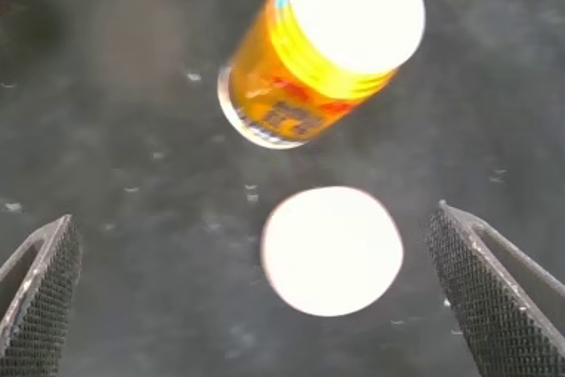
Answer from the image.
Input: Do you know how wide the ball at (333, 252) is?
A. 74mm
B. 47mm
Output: A
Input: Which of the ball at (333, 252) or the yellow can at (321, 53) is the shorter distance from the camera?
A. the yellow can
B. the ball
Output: A
